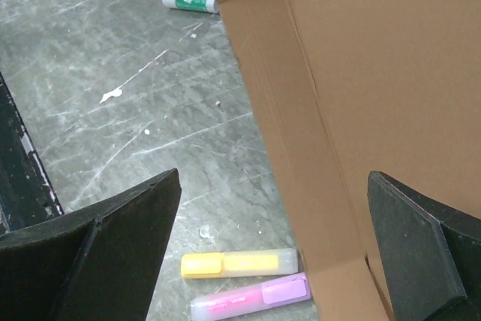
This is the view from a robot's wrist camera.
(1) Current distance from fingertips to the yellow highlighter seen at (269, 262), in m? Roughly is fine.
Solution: 0.19 m
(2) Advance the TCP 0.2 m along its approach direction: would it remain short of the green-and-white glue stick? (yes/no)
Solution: yes
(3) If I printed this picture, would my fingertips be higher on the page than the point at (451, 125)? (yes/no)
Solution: no
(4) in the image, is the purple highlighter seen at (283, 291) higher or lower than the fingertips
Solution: lower
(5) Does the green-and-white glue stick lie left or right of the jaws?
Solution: left
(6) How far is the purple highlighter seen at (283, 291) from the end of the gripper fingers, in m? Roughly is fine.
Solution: 0.20 m
